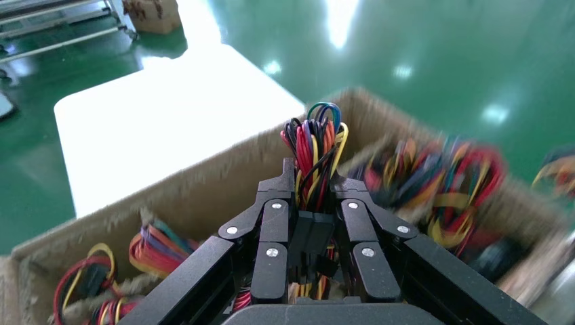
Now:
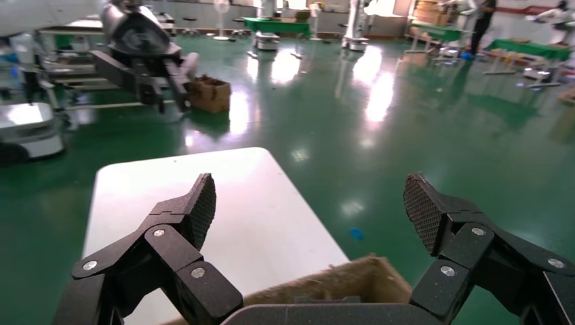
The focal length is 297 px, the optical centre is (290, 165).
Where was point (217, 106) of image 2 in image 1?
[168, 25]
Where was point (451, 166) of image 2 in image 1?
[426, 39]
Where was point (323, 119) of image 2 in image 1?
[286, 16]
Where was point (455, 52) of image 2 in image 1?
out of view
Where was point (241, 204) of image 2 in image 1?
[213, 106]
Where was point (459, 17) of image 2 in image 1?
out of view
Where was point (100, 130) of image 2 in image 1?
[46, 79]
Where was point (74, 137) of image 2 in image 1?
[21, 93]
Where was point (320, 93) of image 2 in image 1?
out of view
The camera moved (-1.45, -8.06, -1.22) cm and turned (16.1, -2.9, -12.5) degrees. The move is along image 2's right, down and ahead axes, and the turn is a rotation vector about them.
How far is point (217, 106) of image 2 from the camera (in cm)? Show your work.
Same point in image 1: (168, 25)
Lens distortion: small
With the camera's turn undone = (168, 25) rotated by (-16.1, 2.9, 12.5) degrees = (216, 100)
Shift in y = 100 − 106 = -6 px, too small to triangulate
Estimated depth ≈ 320.6 cm
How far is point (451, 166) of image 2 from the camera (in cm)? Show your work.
Same point in image 1: (426, 39)
Lens distortion: small
With the camera's turn undone = (426, 39) rotated by (-16.1, 2.9, 12.5) degrees = (450, 159)
Shift in y = 159 − 166 = -7 px, too small to triangulate
Estimated depth ≈ 273.7 cm
